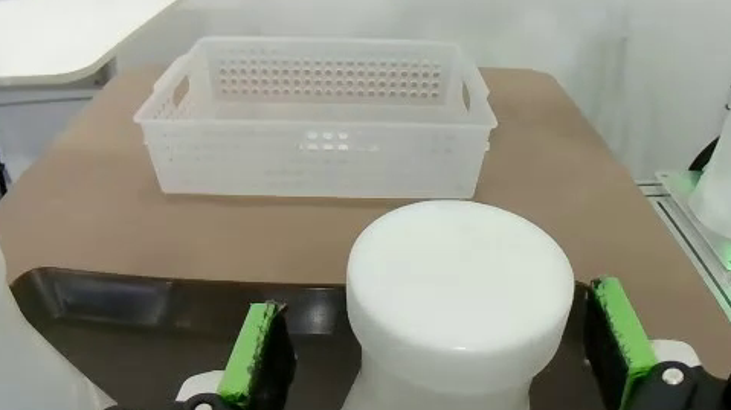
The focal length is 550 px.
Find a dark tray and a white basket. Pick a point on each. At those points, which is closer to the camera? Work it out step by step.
Dark tray: pixel (138, 334), depth ≈ 29.6 cm
White basket: pixel (310, 98), depth ≈ 60.5 cm
Depths: 29.6 < 60.5
Answer: dark tray
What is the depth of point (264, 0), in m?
1.34
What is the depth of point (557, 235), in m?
0.43
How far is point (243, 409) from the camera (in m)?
0.10
